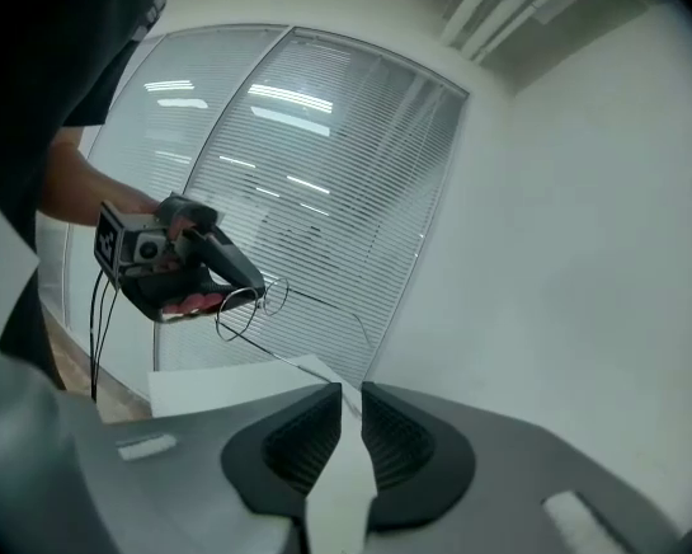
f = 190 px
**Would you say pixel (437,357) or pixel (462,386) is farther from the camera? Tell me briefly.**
Checking pixel (437,357) against pixel (462,386), the farther from the camera turns out to be pixel (437,357).

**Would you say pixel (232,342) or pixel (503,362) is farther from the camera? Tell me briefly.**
Checking pixel (232,342) against pixel (503,362), the farther from the camera turns out to be pixel (232,342).

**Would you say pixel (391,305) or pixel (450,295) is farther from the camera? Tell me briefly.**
Checking pixel (391,305) against pixel (450,295), the farther from the camera turns out to be pixel (391,305).

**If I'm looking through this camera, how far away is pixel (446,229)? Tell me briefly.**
From the lens, pixel (446,229) is about 0.700 m away.

